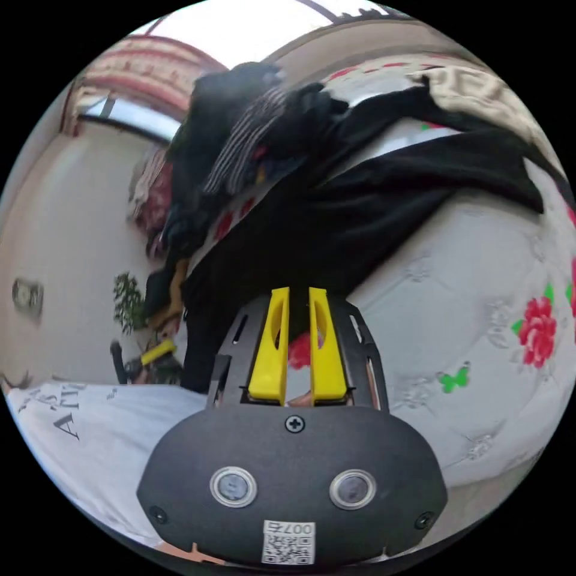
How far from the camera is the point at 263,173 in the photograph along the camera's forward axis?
43.7 centimetres
